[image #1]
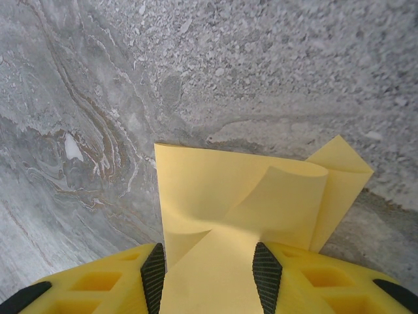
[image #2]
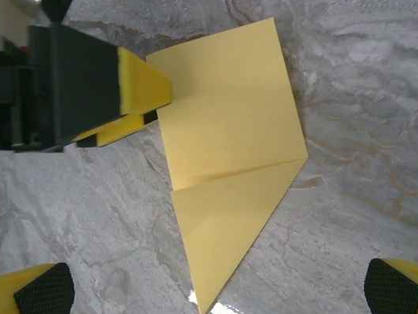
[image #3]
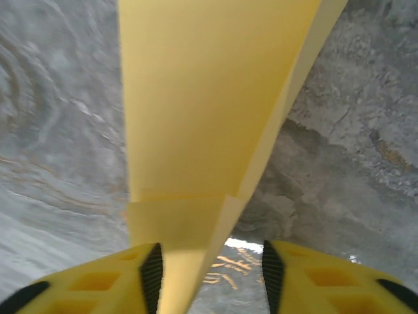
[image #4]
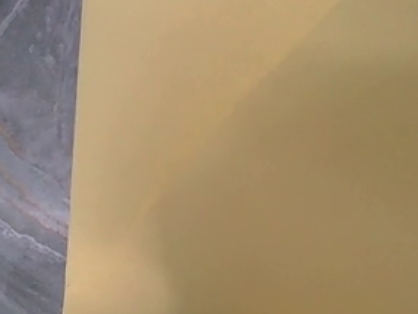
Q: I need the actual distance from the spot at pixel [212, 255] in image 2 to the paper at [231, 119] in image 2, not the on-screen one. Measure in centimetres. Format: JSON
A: {"result_cm": 9.4}
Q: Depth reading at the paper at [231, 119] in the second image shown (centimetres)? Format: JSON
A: {"result_cm": 20.9}
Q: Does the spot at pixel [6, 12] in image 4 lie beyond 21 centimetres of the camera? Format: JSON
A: {"result": false}
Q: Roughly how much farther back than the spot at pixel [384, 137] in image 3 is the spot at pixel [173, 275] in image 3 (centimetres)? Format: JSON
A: {"result_cm": 2.4}
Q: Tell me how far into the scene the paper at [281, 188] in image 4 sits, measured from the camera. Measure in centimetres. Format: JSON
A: {"result_cm": 8.0}
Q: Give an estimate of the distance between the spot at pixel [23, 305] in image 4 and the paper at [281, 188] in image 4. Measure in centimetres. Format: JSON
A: {"result_cm": 6.5}
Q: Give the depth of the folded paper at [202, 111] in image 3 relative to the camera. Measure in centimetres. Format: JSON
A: {"result_cm": 9.3}
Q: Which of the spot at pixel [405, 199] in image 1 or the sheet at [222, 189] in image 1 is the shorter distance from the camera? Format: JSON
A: {"result": "spot at pixel [405, 199] in image 1"}
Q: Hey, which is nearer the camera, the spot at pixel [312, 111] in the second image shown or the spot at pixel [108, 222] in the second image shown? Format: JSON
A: {"result": "spot at pixel [312, 111] in the second image shown"}
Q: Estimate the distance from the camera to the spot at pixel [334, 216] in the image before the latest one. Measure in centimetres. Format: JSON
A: {"result_cm": 9.2}
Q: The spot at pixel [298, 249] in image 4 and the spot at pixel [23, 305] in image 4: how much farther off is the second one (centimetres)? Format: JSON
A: {"result_cm": 3.6}
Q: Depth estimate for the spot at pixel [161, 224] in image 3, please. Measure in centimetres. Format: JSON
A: {"result_cm": 10.6}
